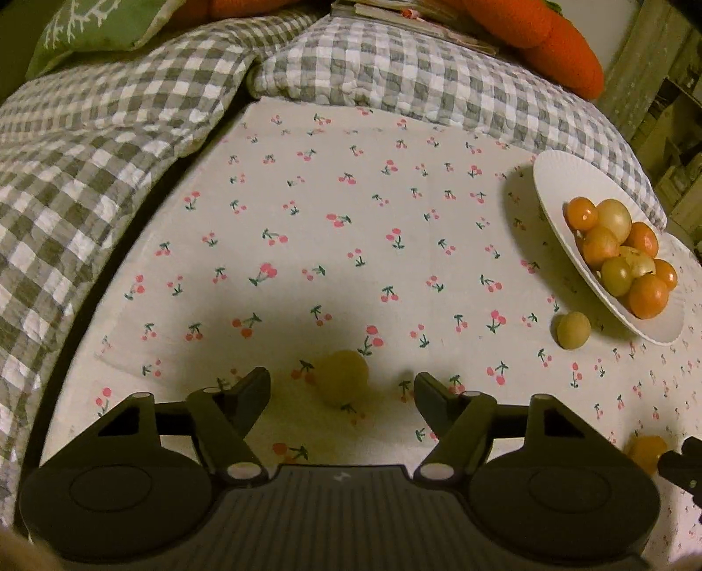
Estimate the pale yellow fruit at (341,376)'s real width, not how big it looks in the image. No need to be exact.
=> 3 cm
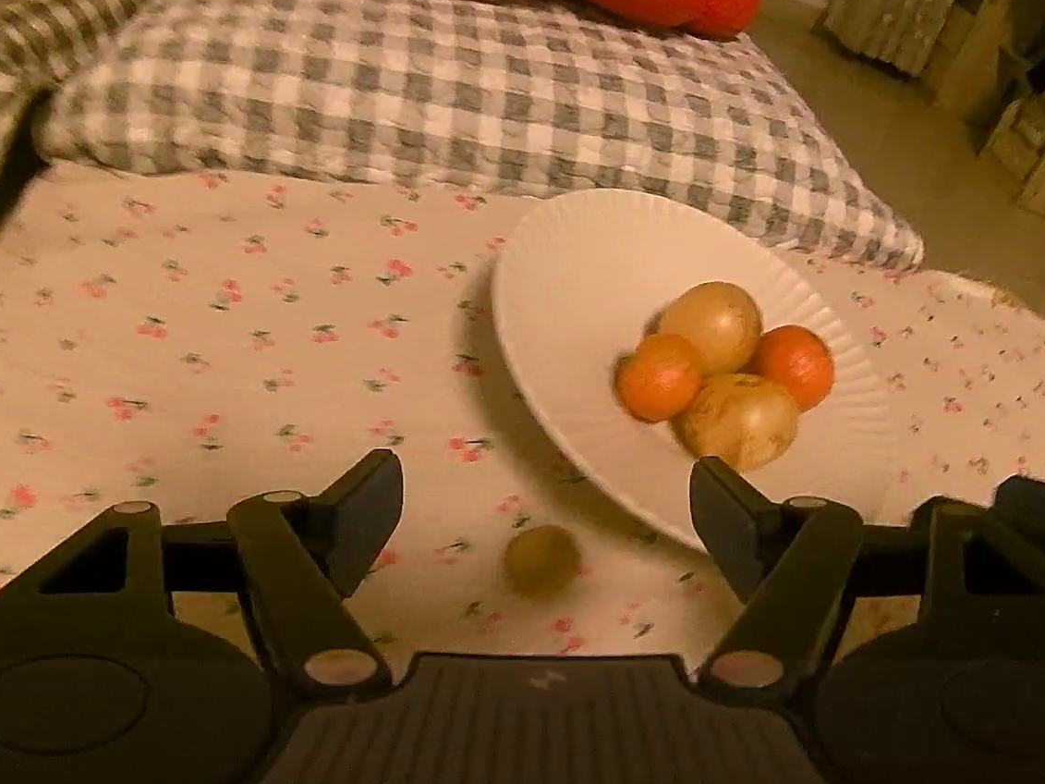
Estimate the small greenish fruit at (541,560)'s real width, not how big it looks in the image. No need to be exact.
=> 3 cm
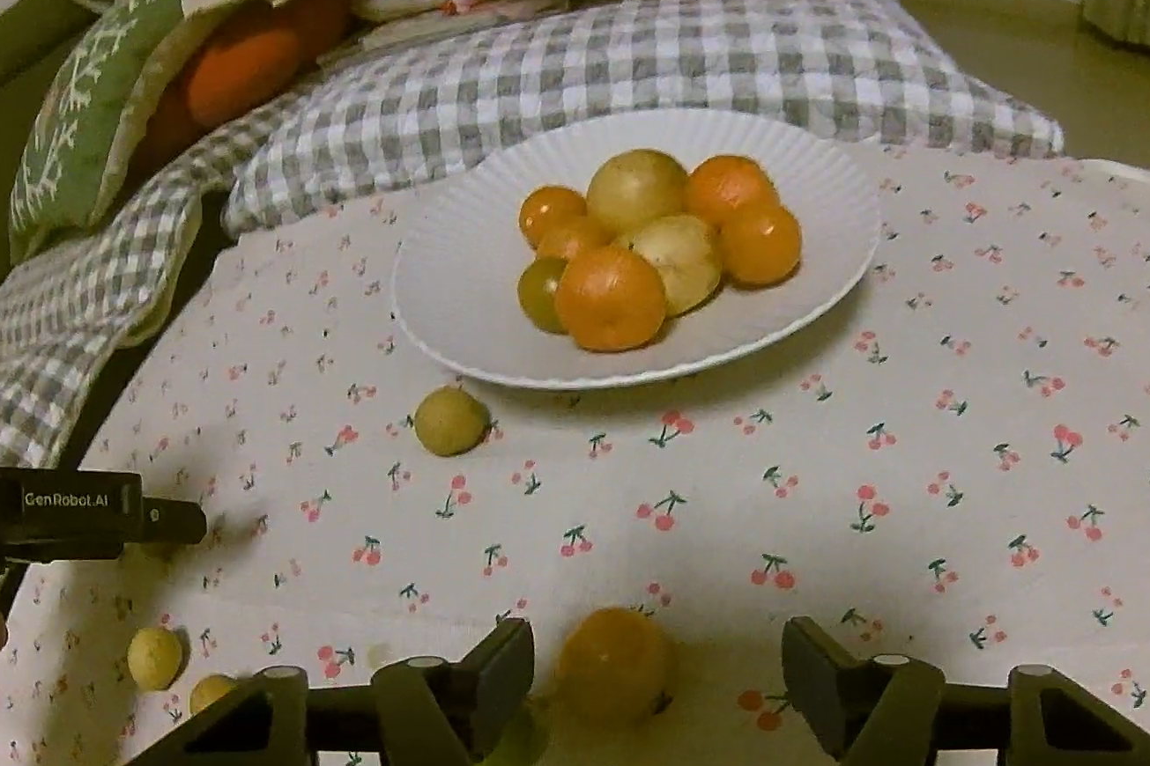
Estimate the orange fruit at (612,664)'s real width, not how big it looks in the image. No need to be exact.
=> 3 cm
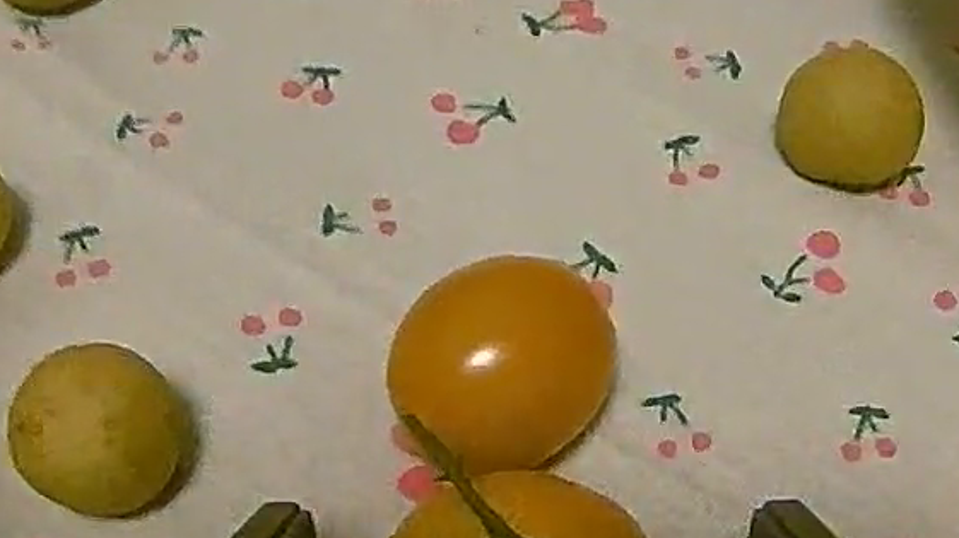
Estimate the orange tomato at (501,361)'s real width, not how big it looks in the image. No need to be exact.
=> 3 cm
